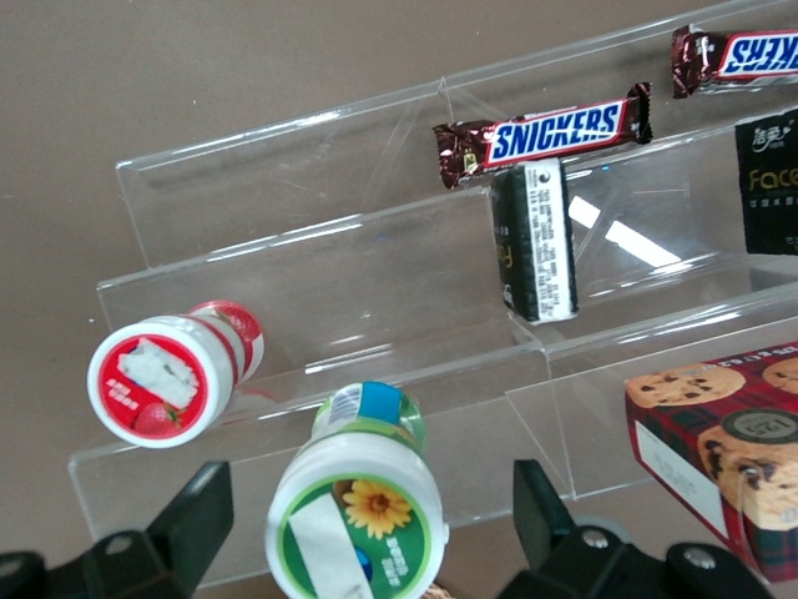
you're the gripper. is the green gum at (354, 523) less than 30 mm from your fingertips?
yep
